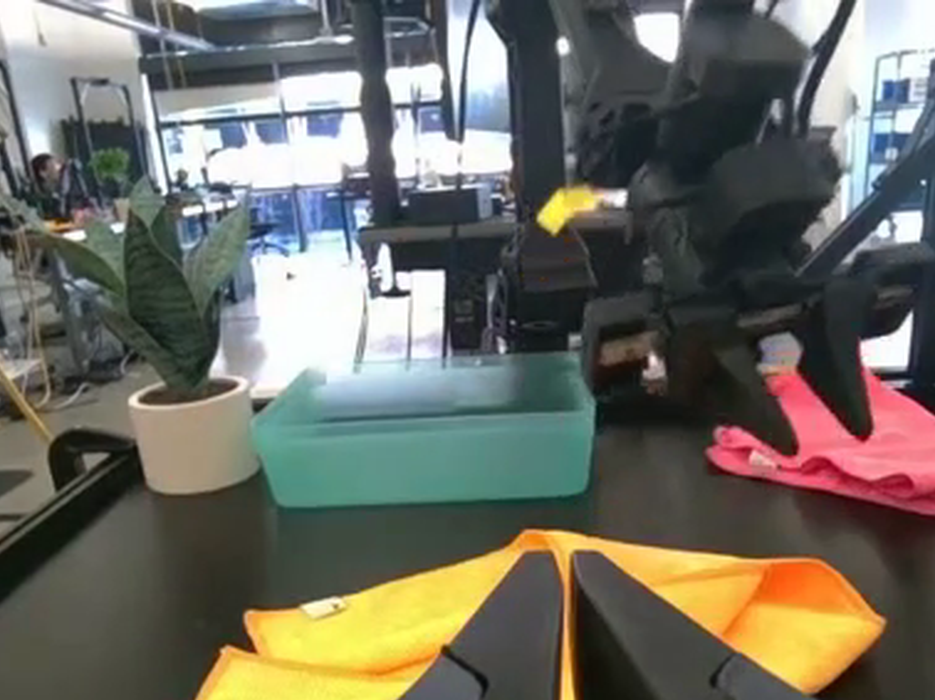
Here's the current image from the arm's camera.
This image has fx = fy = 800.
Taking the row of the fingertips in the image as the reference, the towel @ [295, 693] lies below it.
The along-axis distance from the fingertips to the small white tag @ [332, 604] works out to 29.4 centimeters.
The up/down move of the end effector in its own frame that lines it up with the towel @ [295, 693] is 17.6 centimeters down.
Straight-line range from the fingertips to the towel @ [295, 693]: 29.6 centimeters.
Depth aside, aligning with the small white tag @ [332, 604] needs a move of 10.0 centimeters left and 17.6 centimeters down.
